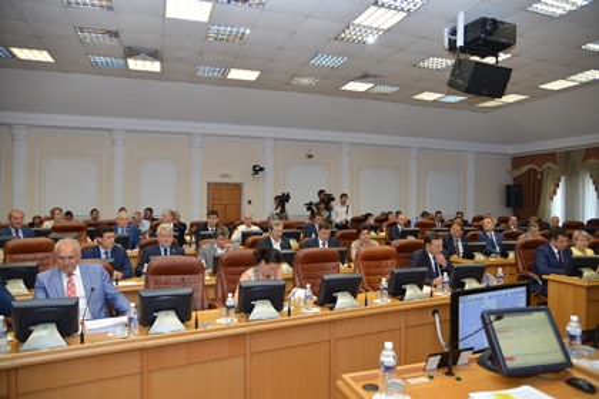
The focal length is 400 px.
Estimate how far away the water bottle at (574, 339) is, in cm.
194.0
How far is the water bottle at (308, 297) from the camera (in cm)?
337.0
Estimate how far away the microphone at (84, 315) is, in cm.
242.0
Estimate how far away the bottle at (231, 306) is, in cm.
304.0
